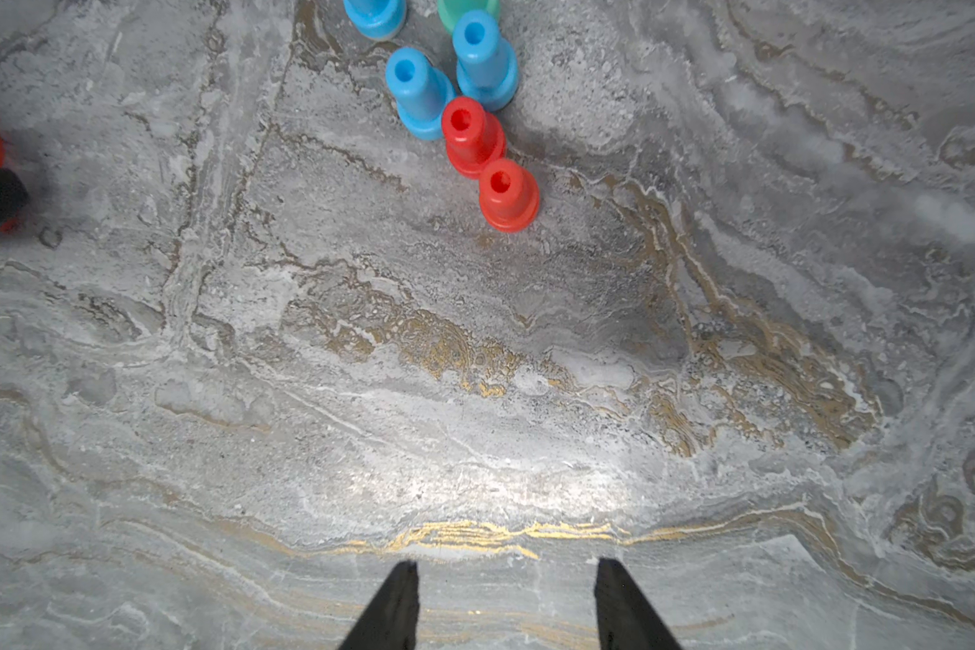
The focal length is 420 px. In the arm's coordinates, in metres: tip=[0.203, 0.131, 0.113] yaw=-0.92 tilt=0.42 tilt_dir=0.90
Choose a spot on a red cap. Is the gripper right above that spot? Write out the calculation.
Red cap: pixel (510, 196)
Spot straight below the gripper: (538, 447)
Offset right in the image ~ -0.009 m
Offset up in the image ~ 0.100 m
Image right, in the arm's axes = (cos(yaw), sin(yaw)) = (cos(-0.92), sin(-0.92)) = (0.606, -0.796)
Image up, in the arm's axes = (-sin(yaw), cos(yaw)) = (0.796, 0.606)
Move = offset right * image right + offset up * image up = -0.009 * (0.606, -0.796) + 0.100 * (0.796, 0.606) = (0.074, 0.068) m
Goal = tip + move = (0.203, 0.131) + (0.074, 0.068) = (0.277, 0.199) m
Distance to move = sqrt(0.074**2 + 0.068**2) = 0.100 m
Lined up (within 0.02 m)? 0.100 >= 0.02, so no
